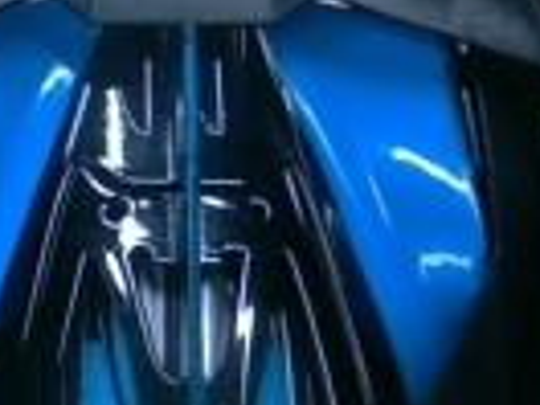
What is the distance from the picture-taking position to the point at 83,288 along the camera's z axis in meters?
0.075

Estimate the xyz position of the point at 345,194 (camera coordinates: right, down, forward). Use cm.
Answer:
(0.6, -0.1, 7.7)

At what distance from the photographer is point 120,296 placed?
76mm

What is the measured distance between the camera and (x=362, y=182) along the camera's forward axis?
77 millimetres

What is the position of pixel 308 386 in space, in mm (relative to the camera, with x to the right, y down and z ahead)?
(3, 15, 79)

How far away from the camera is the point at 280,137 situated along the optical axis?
0.251 ft

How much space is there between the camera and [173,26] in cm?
7.4

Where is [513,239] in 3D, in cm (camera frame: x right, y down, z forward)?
(2.0, 0.3, 8.3)

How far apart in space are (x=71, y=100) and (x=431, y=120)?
1.19 inches

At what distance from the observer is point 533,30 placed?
79 millimetres

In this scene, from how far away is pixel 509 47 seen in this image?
7.8 centimetres

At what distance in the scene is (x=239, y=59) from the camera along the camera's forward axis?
0.076 m

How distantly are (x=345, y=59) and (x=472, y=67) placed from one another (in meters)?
0.011

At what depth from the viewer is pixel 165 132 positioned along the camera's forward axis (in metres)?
0.075

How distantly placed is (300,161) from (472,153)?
0.048ft
